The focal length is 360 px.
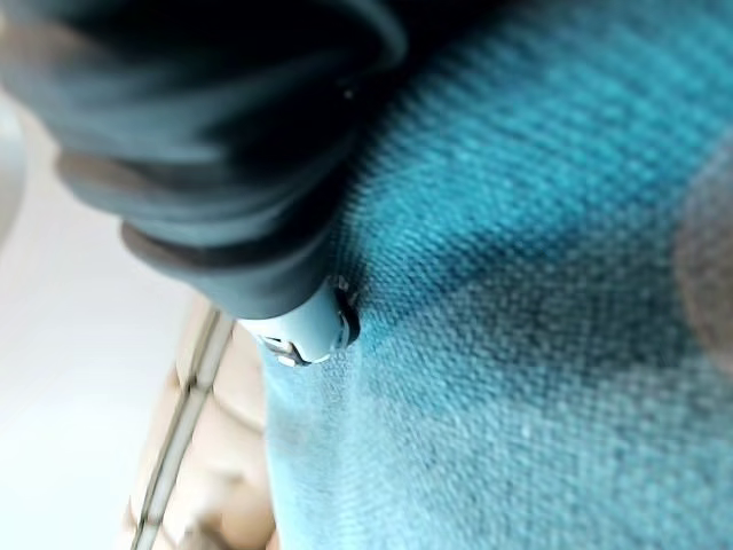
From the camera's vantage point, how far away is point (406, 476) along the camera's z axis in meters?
0.12

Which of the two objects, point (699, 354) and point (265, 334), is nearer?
point (699, 354)

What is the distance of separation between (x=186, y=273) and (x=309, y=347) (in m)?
0.05

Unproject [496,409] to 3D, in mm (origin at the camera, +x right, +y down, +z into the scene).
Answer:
(36, 29, 89)

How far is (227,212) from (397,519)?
109 millimetres

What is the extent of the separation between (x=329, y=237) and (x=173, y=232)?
0.129ft

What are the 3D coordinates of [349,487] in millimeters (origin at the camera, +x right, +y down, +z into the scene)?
(0, 75, 141)

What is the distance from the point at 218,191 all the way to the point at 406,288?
0.06m

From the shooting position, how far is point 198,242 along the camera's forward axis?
0.253 feet

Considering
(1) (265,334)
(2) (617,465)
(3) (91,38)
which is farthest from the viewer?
(1) (265,334)

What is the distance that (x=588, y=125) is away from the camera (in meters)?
0.06

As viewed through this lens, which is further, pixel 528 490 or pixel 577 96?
pixel 528 490

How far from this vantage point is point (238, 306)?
3.58 inches

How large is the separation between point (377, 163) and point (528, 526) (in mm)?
88

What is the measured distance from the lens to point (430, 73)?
0.07 meters

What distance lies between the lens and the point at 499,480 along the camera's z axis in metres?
0.09

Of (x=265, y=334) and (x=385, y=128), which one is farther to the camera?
(x=265, y=334)

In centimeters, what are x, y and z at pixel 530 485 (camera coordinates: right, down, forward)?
(4.1, 4.3, 8.2)

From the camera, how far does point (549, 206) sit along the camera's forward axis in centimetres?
7.0

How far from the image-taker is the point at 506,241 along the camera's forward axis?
0.256ft

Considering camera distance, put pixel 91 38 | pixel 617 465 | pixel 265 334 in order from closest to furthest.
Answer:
1. pixel 91 38
2. pixel 617 465
3. pixel 265 334

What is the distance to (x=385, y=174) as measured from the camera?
0.270ft

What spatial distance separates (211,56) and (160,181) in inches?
0.93
